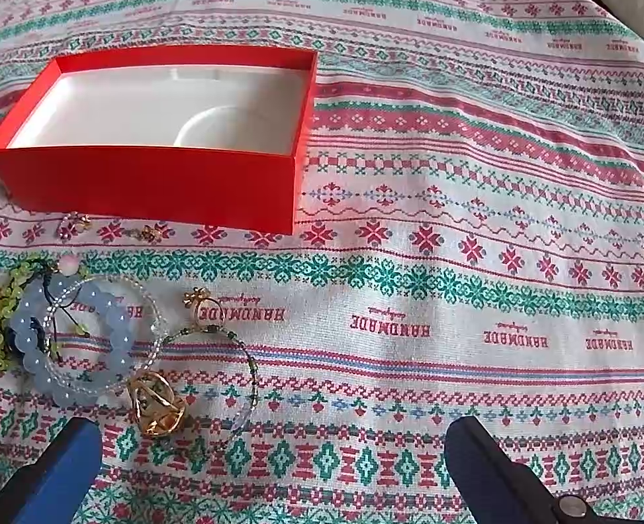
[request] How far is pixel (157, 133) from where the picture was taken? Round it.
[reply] Approximately 7 inches.
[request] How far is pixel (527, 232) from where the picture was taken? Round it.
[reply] Approximately 9 inches.
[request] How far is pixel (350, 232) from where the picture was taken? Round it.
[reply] Approximately 8 inches.
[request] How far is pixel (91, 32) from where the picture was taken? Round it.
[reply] Approximately 11 inches.
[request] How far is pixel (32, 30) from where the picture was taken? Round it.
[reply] Approximately 12 inches.
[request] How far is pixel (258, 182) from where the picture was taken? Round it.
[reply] Approximately 7 inches.
